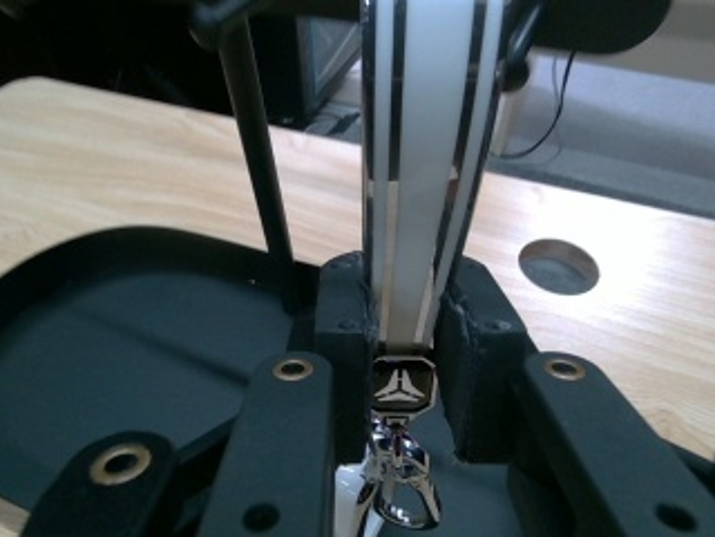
How much farther the surface at 599,220 is than the emblem seen at 403,388 from the camera: 0.24 m.
Measured from the camera, the surface at 7,117 is 0.46 m away.
Checking the surface at 586,110 against the surface at 631,21, the farther from the camera turns out to be the surface at 586,110.
Comparing the surface at 23,265 with the surface at 588,135, the nearer to the camera is the surface at 23,265.
The surface at 436,432 lies at roughly 0.22 m from the camera.
The segment joining the surface at 588,135 and the emblem seen at 403,388 has a length of 1.79 m.
